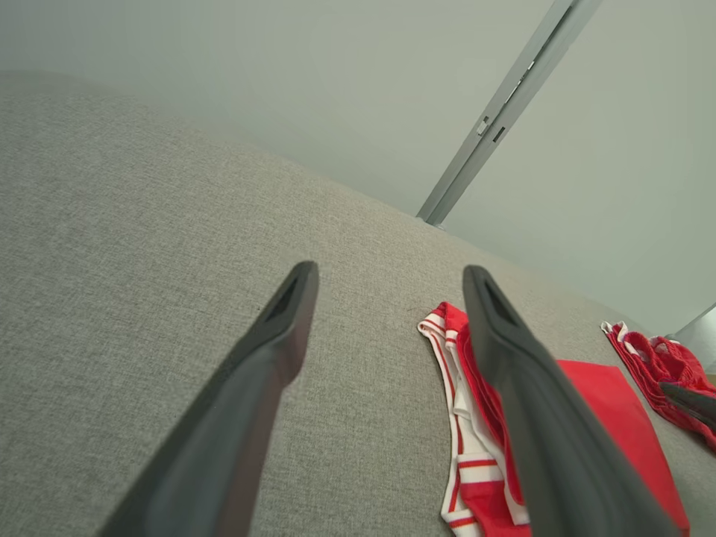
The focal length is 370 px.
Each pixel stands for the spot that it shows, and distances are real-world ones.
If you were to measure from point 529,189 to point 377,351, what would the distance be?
67.9 centimetres

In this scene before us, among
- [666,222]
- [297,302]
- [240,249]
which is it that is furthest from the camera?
[666,222]

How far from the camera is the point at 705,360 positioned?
1024mm

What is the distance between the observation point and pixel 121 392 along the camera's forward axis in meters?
0.17

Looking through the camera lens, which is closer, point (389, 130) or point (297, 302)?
point (297, 302)

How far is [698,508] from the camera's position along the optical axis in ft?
0.98

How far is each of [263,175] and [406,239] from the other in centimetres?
16.5

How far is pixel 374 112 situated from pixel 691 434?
2.125 feet

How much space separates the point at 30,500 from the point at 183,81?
637 millimetres

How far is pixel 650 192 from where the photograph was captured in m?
0.79

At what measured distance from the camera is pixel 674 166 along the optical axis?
74.9 centimetres

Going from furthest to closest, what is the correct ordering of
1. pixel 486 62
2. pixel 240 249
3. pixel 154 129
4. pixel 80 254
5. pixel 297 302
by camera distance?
pixel 486 62 → pixel 154 129 → pixel 240 249 → pixel 80 254 → pixel 297 302

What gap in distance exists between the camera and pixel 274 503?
0.17m

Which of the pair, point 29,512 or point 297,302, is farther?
point 29,512

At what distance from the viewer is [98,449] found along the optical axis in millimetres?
157

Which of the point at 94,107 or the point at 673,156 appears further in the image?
the point at 673,156

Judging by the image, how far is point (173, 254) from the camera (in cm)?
24.3

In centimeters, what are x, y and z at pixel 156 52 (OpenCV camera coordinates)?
(-31.8, -34.0, 57.9)

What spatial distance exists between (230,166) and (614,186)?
32.02 inches

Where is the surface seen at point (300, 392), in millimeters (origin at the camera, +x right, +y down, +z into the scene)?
(-33, 71, 213)

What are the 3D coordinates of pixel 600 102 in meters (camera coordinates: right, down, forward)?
(0.466, -0.319, 0.673)

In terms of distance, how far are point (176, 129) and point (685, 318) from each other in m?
1.40

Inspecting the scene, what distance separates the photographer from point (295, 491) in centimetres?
17.9
